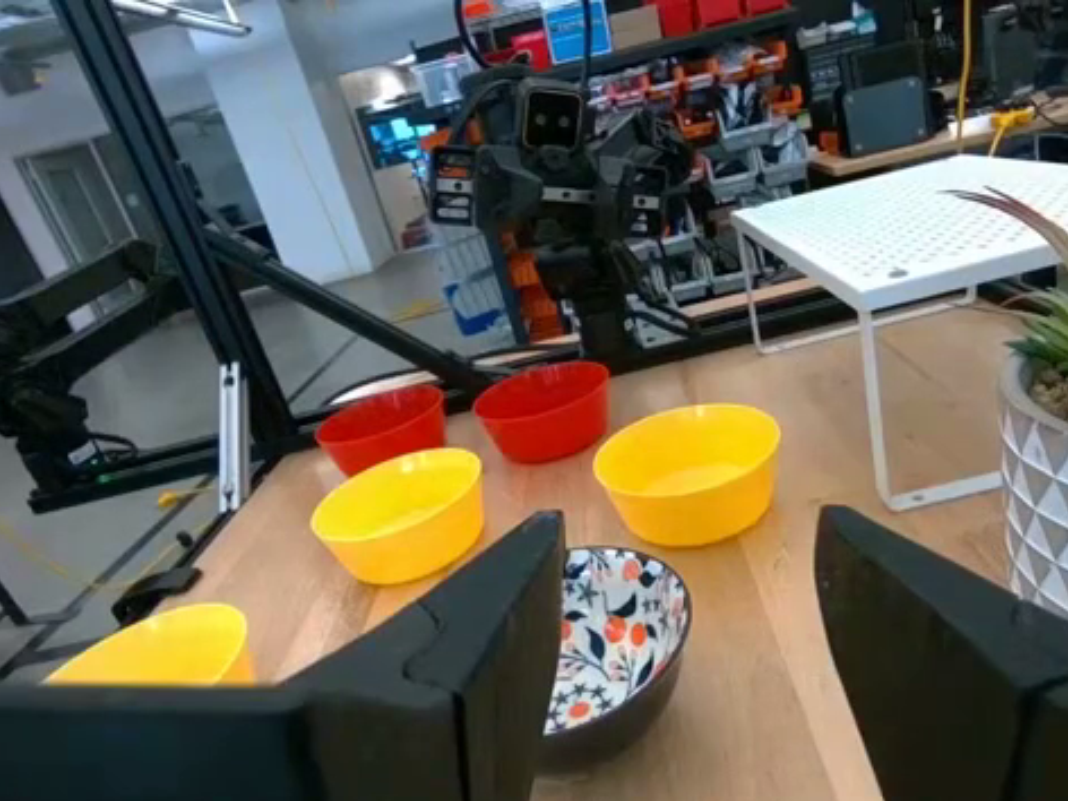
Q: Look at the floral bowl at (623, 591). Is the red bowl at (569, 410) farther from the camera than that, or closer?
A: Farther
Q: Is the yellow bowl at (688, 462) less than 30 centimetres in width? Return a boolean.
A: True
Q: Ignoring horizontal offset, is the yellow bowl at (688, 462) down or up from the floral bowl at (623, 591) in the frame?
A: Up
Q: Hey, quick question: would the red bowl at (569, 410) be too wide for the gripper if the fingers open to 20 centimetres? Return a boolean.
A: False
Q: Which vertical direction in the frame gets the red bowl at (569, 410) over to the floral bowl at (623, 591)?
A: Down
